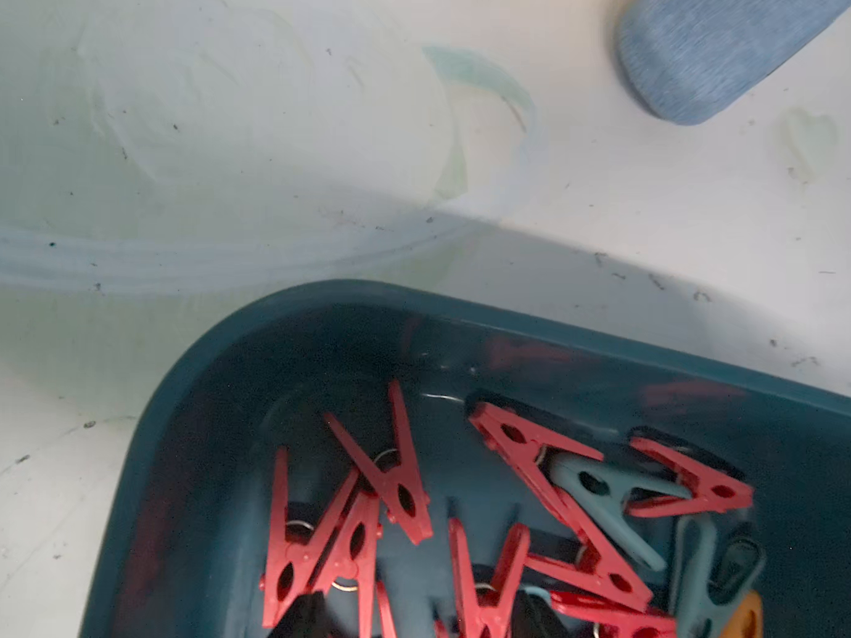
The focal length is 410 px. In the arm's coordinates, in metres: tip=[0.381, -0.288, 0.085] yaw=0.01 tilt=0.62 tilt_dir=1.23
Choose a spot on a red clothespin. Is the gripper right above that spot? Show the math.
Red clothespin: pixel (484, 607)
Going straight down, the gripper lands at: (381, 528)
Offset right in the image ≈ 0.040 m
Offset up in the image ≈ -0.028 m
Image right, in the arm's axes = (cos(yaw), sin(yaw)) = (cos(0.01), sin(0.01)) = (1.000, 0.010)
Image up, in the arm's axes = (-sin(yaw), cos(yaw)) = (-0.010, 1.000)
Move = offset right × image right + offset up × image up = 0.040 × (1.000, 0.010) + (-0.028) × (-0.010, 1.000) = (0.040, -0.028) m
New position = tip + move = (0.381, -0.288) + (0.040, -0.028) = (0.421, -0.316) m
Length of the move = √(0.040² + (-0.028)²) = 0.049 m
Lined up (within 0.02 m)? 0.049 ≥ 0.02, so no
